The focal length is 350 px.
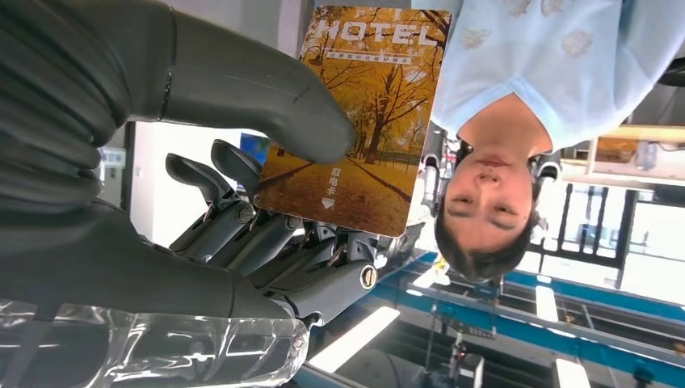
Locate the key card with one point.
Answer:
(359, 121)

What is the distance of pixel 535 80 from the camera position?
0.562 metres

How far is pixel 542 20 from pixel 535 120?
0.508ft

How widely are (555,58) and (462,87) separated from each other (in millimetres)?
145

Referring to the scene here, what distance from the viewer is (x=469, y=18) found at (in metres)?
0.591

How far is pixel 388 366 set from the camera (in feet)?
9.350

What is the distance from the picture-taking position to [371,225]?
12.5 cm

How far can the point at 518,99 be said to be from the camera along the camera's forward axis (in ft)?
1.898

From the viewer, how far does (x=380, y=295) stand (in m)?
3.697

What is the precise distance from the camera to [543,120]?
0.577 m

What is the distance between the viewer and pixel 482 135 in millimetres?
620

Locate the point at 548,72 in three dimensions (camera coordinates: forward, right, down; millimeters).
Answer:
(553, 331, -202)

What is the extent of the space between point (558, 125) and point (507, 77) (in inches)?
4.62

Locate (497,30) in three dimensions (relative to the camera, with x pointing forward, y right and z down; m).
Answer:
(0.575, 0.259, -0.280)

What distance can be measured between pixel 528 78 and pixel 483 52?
8.7cm
